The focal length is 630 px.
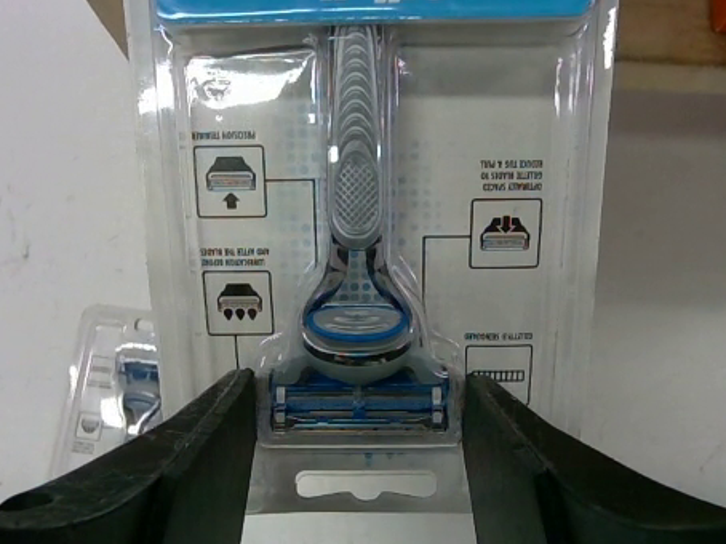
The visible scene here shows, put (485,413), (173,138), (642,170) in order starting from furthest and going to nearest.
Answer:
1. (642,170)
2. (173,138)
3. (485,413)

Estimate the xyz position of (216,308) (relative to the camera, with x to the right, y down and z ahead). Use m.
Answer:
(-0.034, 0.008, 0.146)

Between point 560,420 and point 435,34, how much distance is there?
0.093 metres

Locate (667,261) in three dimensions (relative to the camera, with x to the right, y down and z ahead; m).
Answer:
(0.187, -0.006, 0.387)

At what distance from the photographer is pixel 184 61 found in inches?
5.22

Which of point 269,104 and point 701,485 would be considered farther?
point 701,485

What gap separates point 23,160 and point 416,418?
395 mm

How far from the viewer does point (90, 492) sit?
77mm

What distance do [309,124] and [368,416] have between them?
2.60 inches

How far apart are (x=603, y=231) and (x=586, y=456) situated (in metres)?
0.329

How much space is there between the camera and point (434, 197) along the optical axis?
0.462ft

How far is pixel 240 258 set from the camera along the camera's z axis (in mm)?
143

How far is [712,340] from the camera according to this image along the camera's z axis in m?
0.372

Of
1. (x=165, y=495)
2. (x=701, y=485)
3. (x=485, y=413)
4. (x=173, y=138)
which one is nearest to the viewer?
(x=165, y=495)

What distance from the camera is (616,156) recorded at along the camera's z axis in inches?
16.02

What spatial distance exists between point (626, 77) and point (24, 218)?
1.256 feet

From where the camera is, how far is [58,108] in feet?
1.450

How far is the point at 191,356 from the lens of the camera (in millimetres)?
149

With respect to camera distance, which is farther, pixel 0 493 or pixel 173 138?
pixel 0 493

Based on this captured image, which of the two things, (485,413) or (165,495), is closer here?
(165,495)

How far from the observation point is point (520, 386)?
0.496ft

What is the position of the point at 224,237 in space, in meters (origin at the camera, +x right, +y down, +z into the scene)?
(-0.031, -0.008, 0.142)

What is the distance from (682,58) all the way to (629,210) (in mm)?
223
